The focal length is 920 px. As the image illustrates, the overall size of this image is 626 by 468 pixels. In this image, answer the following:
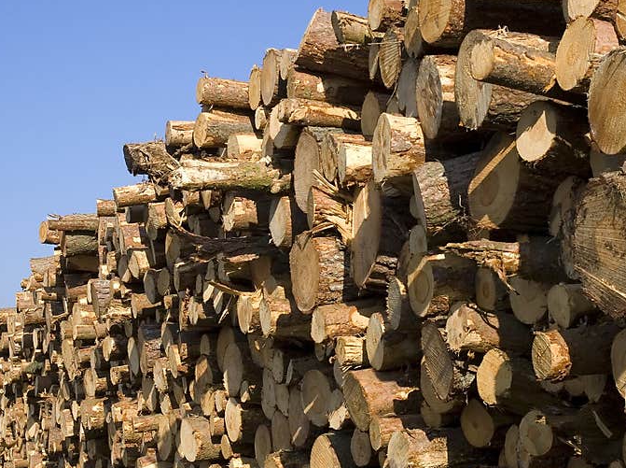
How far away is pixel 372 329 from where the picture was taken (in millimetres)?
4394

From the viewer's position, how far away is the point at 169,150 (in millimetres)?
6834

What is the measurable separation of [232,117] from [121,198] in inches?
59.9

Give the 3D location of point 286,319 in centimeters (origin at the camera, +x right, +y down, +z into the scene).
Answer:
(-15, 48, 516)

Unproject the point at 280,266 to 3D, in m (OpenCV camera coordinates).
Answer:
(-0.20, 0.20, 5.56)

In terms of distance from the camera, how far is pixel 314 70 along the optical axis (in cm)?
507

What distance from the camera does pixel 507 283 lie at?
3451 mm

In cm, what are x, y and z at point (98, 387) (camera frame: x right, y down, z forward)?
(-206, 147, 876)

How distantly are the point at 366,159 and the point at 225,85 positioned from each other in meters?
2.03

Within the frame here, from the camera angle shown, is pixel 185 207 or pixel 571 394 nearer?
pixel 571 394

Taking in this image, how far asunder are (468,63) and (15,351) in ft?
33.2

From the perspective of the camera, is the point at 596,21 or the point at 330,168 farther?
the point at 330,168

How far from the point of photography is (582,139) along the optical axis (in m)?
3.25

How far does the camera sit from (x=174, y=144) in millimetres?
6688

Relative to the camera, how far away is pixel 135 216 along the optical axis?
7554 mm

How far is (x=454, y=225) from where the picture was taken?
12.5 ft

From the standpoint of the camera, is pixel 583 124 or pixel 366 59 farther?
pixel 366 59

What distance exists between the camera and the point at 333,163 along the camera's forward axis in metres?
4.60

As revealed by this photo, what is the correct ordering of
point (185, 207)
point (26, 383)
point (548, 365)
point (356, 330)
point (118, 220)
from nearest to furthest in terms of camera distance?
1. point (548, 365)
2. point (356, 330)
3. point (185, 207)
4. point (118, 220)
5. point (26, 383)

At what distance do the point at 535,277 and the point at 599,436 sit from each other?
0.60 metres

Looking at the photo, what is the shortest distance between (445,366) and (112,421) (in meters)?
5.32

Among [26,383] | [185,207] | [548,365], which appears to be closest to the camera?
[548,365]

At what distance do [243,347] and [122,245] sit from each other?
211cm
